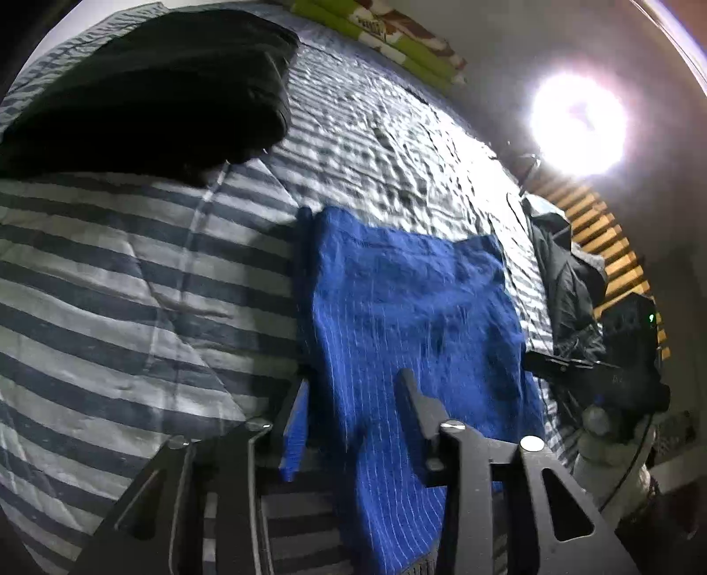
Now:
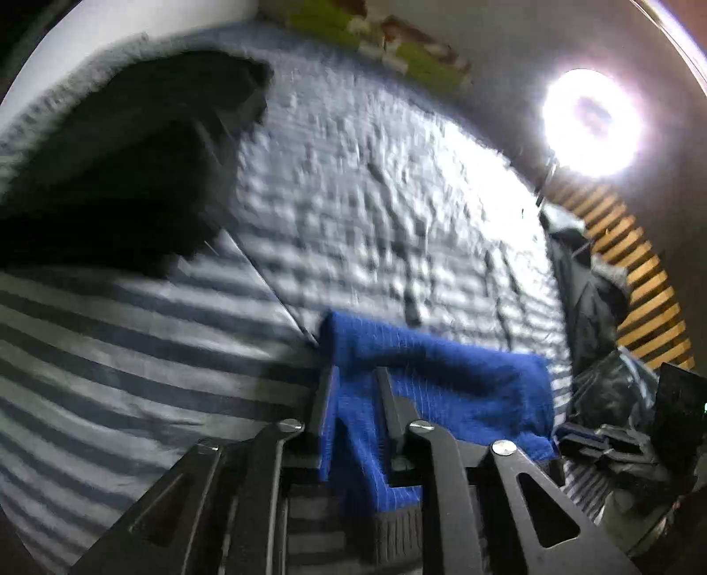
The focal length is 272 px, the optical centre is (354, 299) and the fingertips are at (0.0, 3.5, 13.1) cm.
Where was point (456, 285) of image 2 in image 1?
[452, 236]
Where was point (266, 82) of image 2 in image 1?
[295, 46]
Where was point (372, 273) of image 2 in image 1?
[384, 212]
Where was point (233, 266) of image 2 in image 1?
[266, 186]
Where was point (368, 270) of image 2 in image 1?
[380, 209]
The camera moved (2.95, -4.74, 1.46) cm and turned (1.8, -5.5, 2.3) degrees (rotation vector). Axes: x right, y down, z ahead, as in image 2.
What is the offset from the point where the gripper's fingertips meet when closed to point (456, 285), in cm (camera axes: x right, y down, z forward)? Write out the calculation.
In image 1: (452, 236)
Lens distortion: too large to triangulate
Depth ≈ 24.0 cm
Right of the camera ≈ 9.5 cm
Down from the camera ≈ -1.4 cm
Offset = (right, down, depth) - fingertips = (9.5, -1.4, 24.0) - (0.0, 3.5, 13.1) = (9.5, -4.9, 10.9) cm
Would closing now pinch that exact spot? no
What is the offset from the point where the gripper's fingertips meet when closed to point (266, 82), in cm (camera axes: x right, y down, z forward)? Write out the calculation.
In image 1: (295, 46)
Lens distortion: large, but it mostly cancels out here
Without the rotation = (295, 46) rotated by (-1.8, 5.5, -2.3) degrees = (314, 68)
Parallax in x = 314 - 266 = 48 px
Pixels from centre = 314 - 354 = -40 px
Depth = (focal length × move right - pixels from centre × move ahead) / parallax = (272 × 2.95 - (-40) × 1.46) / 48 = (802.4 - (-58.4)) / 48 = 860.8 / 48 = 17.9 cm
Right of the camera ≈ -8.1 cm
Down from the camera ≈ -19.7 cm
Offset = (right, down, depth) - fingertips = (-8.1, -19.7, 17.9) - (0.0, 3.5, 13.1) = (-8.1, -23.2, 4.8) cm
Would closing now pinch that exact spot? no
